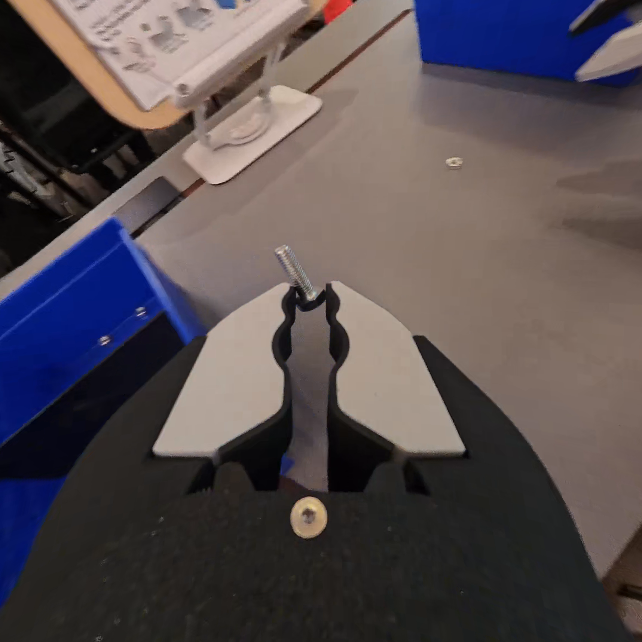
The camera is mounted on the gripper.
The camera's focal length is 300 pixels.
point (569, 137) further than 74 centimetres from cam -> no
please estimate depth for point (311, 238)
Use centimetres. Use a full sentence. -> From where the picture was taken, point (311, 238) is about 34.8 centimetres away.
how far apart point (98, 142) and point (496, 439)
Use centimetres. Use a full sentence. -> The 3D distance between point (98, 142) and point (496, 439) comes to 199.0 centimetres.
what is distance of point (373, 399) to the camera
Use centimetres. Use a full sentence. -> The estimated depth of point (373, 399) from the camera is 7.5 centimetres.
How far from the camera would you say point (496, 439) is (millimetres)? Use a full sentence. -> The camera sees point (496, 439) at a depth of 67 millimetres.
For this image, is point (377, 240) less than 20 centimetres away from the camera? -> no
